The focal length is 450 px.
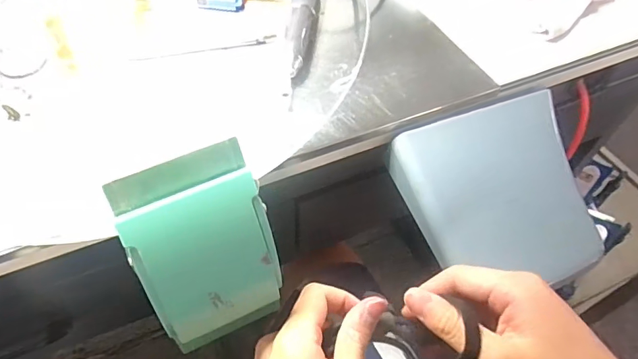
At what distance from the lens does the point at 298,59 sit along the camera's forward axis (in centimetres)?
36.9

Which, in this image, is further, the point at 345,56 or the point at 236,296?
the point at 345,56

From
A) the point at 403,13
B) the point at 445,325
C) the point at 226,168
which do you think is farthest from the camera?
the point at 403,13

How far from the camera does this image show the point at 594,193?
1.10 m

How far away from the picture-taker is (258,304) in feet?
0.88

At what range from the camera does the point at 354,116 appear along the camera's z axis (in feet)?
1.18

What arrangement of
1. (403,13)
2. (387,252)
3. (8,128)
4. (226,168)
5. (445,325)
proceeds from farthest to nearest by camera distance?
(387,252) > (403,13) > (8,128) > (445,325) > (226,168)

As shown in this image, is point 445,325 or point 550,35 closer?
point 445,325

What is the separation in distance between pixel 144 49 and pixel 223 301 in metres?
0.25

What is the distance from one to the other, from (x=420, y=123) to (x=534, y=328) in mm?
178

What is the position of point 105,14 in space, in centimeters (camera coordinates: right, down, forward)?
(-20.6, -15.8, 41.5)

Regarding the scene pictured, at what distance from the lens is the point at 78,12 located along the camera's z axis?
0.42 meters

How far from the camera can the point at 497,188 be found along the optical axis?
373 millimetres

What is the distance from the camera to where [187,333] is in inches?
9.91

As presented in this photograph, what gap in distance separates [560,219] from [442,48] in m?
0.18

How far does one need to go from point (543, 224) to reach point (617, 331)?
919 millimetres

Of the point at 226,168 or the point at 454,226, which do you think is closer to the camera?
the point at 226,168

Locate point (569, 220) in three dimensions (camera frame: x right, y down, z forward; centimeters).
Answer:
(19.7, 3.3, 37.1)

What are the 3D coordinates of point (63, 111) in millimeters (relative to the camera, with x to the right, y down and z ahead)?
(-204, -54, 341)

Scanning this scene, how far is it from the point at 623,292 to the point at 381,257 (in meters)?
0.46

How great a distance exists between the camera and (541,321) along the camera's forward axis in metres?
0.25

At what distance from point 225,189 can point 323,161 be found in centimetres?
13.4

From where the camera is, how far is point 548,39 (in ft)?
1.41
